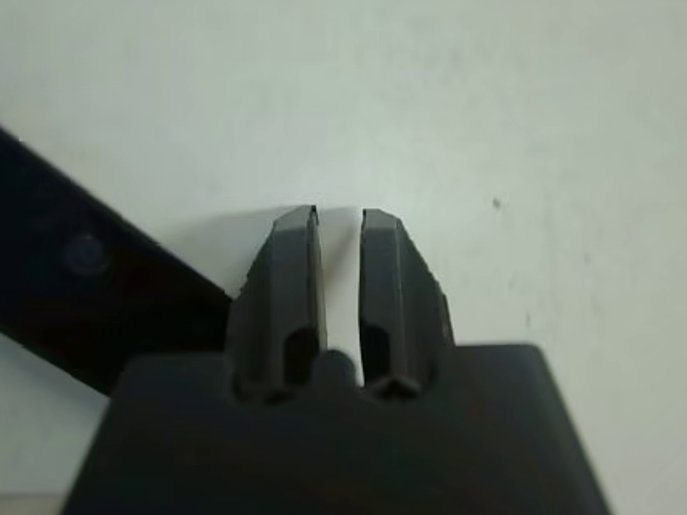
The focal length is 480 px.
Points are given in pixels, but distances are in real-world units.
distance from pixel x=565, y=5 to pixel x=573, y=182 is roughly 0.05 m
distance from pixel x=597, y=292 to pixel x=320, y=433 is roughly 0.14 m
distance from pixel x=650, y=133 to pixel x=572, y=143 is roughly 0.04 m
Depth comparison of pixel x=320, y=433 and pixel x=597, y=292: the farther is pixel x=597, y=292.
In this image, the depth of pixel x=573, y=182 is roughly 0.15 m.
